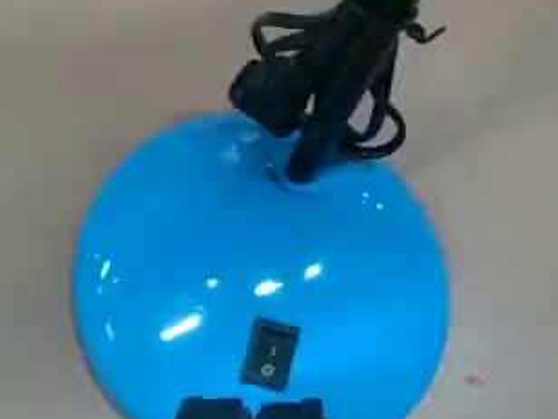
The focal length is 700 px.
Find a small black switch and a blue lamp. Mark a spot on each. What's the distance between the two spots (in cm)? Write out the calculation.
Small black switch: at (272, 338), depth ≈ 22.0 cm
Blue lamp: at (263, 265), depth ≈ 26.1 cm
Offset in the image plane ≈ 2.0 cm
Depth offset = 26.1 - 22.0 = 4.1 cm
Distance = √(offset in the image plane² + depth offset²) = √(2.0² + 4.1²) = 4.6 cm
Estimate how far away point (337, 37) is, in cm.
19.7
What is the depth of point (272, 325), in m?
0.22
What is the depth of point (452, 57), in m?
0.34
